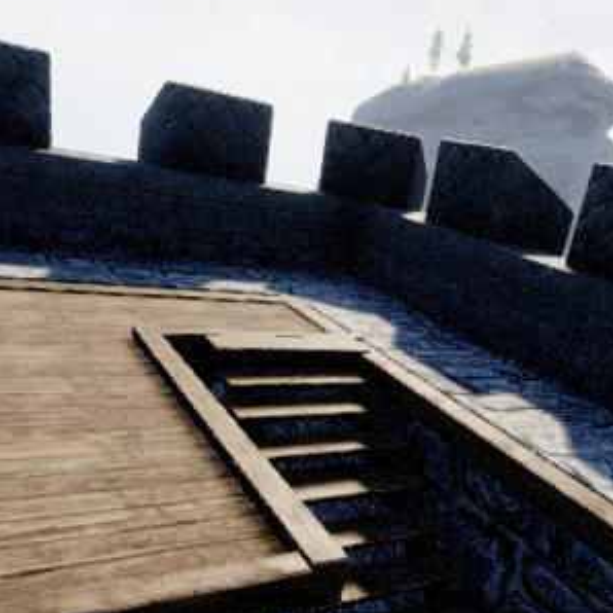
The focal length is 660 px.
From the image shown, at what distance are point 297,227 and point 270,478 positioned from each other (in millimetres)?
6381

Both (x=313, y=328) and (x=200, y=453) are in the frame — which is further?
(x=313, y=328)

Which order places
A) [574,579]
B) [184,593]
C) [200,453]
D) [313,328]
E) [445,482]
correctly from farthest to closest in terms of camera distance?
[313,328] → [445,482] → [574,579] → [200,453] → [184,593]

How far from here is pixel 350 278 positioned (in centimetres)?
957

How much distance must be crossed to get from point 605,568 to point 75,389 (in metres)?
3.52

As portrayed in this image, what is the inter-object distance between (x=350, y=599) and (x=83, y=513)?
1981mm

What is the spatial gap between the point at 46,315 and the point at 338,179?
536 cm

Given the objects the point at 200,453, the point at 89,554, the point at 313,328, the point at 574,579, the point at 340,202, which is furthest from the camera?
the point at 340,202

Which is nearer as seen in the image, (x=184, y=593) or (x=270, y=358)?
(x=184, y=593)

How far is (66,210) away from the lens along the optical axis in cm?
819

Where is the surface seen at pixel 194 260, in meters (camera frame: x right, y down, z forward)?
(-1.38, -0.52, 8.93)

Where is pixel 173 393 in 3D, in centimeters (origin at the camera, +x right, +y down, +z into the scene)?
(-85, 60, 444)

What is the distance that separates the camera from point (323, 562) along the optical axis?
104 inches

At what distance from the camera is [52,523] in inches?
112

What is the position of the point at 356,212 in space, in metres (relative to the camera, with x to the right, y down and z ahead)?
(0.75, -1.25, 9.61)

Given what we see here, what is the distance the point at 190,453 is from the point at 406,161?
22.7 ft

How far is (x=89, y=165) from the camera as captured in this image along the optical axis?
8.16 m

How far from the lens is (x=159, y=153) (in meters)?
8.83

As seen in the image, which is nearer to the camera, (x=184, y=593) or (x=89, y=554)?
(x=184, y=593)

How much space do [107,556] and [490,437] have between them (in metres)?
2.71

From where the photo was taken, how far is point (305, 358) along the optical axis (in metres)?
5.96

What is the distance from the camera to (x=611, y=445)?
15.3ft

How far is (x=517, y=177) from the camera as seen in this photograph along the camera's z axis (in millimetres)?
7384
